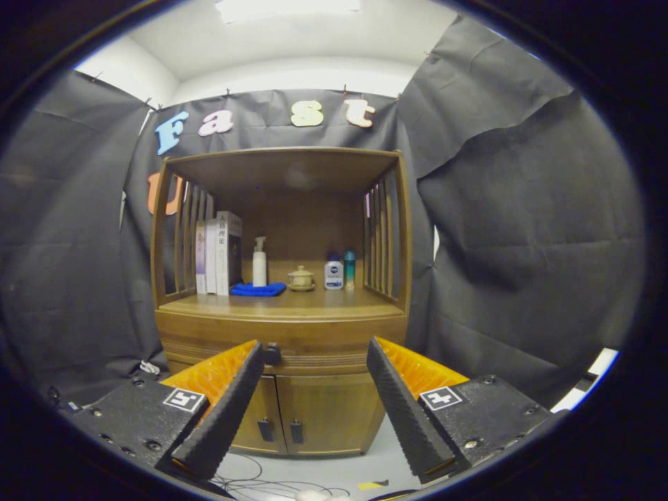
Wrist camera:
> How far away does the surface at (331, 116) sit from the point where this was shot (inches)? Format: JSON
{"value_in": 34.3}
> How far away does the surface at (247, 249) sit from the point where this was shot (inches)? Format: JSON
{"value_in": 27.1}
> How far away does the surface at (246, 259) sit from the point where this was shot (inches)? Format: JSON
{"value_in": 27.0}
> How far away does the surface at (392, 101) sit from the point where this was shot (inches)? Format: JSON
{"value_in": 36.2}
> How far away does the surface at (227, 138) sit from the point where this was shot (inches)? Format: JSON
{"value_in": 31.3}
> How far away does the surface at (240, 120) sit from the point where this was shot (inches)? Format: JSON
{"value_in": 31.7}
